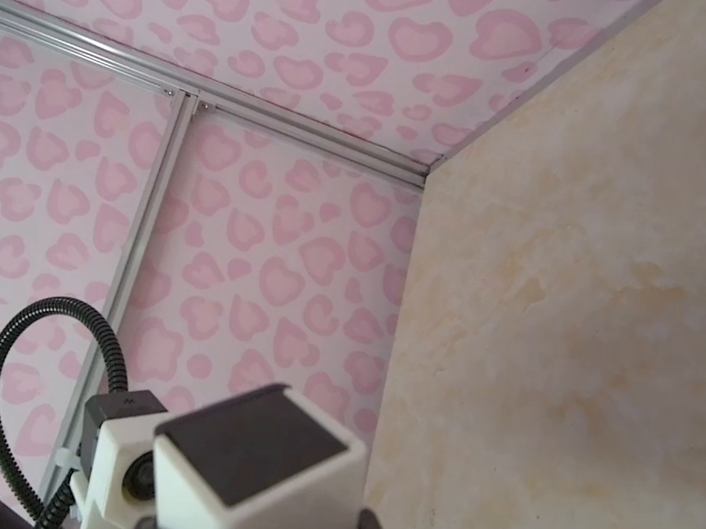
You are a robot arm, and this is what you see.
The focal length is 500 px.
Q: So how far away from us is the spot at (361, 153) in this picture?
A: 82.8 centimeters
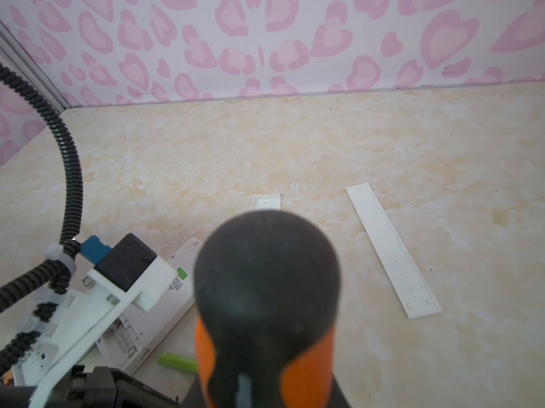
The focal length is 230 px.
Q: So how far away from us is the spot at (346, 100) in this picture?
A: 41.6 centimeters
